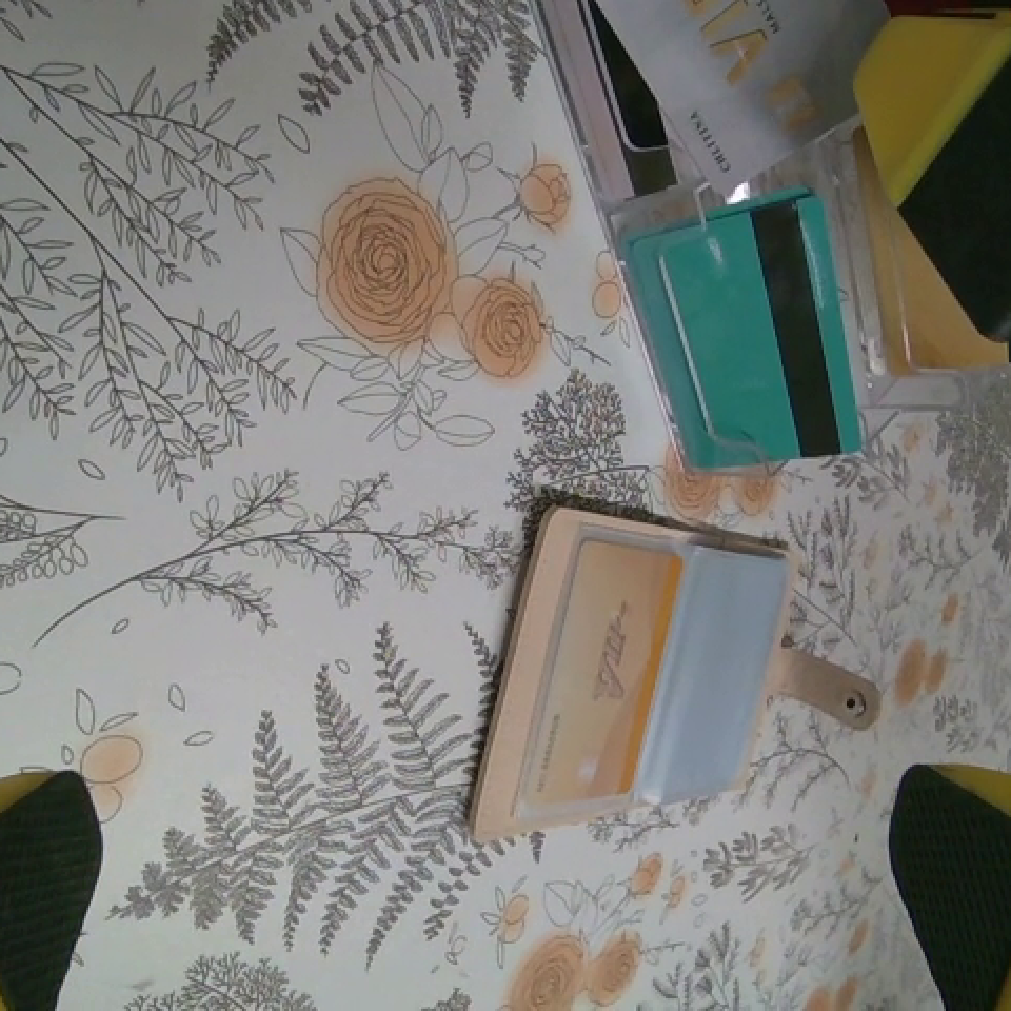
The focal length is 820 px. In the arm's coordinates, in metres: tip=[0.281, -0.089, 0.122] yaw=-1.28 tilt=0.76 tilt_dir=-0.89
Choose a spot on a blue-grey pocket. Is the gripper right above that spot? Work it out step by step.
Blue-grey pocket: at (721, 672)
Spot straight below the gripper: (150, 600)
Offset right in the picture ≈ 0.205 m
Offset up in the picture ≈ -0.071 m
Picture right, in the arm's axes = (cos(yaw), sin(yaw)) = (cos(-1.28), sin(-1.28)) = (0.287, -0.958)
Picture up, in the arm's axes = (-sin(yaw), cos(yaw)) = (0.958, 0.287)
Move = offset right × picture right + offset up × picture up = 0.205 × (0.287, -0.958) + (-0.071) × (0.958, 0.287) = (-0.009, -0.217) m
New position = tip + move = (0.281, -0.089) + (-0.009, -0.217) = (0.272, -0.306) m
Distance to move = √((-0.009)² + (-0.217)²) = 0.217 m
Lined up (within 0.02 m)? 0.217 ≥ 0.02, so no
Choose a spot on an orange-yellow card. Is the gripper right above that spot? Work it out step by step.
Orange-yellow card: at (597, 672)
Spot straight below the gripper: (150, 600)
Offset right in the picture ≈ 0.135 m
Offset up in the picture ≈ -0.052 m
Picture right, in the arm's axes = (cos(yaw), sin(yaw)) = (cos(-1.28), sin(-1.28)) = (0.287, -0.958)
Picture up, in the arm's axes = (-sin(yaw), cos(yaw)) = (0.958, 0.287)
Move = offset right × picture right + offset up × picture up = 0.135 × (0.287, -0.958) + (-0.052) × (0.958, 0.287) = (-0.011, -0.144) m
New position = tip + move = (0.281, -0.089) + (-0.011, -0.144) = (0.270, -0.233) m
Distance to move = √((-0.011)² + (-0.144)²) = 0.144 m
Lined up (within 0.02 m)? 0.144 ≥ 0.02, so no
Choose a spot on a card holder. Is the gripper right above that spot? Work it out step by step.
Card holder: at (521, 694)
Spot straight below the gripper: (150, 600)
Offset right in the picture ≈ 0.104 m
Offset up in the picture ≈ -0.051 m
Picture right, in the arm's axes = (cos(yaw), sin(yaw)) = (cos(-1.28), sin(-1.28)) = (0.287, -0.958)
Picture up, in the arm's axes = (-sin(yaw), cos(yaw)) = (0.958, 0.287)
Move = offset right × picture right + offset up × picture up = 0.104 × (0.287, -0.958) + (-0.051) × (0.958, 0.287) = (-0.019, -0.114) m
New position = tip + move = (0.281, -0.089) + (-0.019, -0.114) = (0.262, -0.203) m
Distance to move = √((-0.019)² + (-0.114)²) = 0.116 m
Lined up (within 0.02 m)? 0.116 ≥ 0.02, so no
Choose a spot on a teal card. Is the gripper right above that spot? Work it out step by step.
Teal card: at (746, 338)
Spot straight below the gripper: (150, 600)
Offset right in the picture ≈ 0.173 m
Offset up in the picture ≈ 0.054 m
Picture right, in the arm's axes = (cos(yaw), sin(yaw)) = (cos(-1.28), sin(-1.28)) = (0.287, -0.958)
Picture up, in the arm's axes = (-sin(yaw), cos(yaw)) = (0.958, 0.287)
Move = offset right × picture right + offset up × picture up = 0.173 × (0.287, -0.958) + 0.054 × (0.958, 0.287) = (0.101, -0.150) m
New position = tip + move = (0.281, -0.089) + (0.101, -0.150) = (0.382, -0.239) m
Distance to move = √(0.101² + (-0.150)²) = 0.181 m
Lined up (within 0.02 m)? 0.181 ≥ 0.02, so no
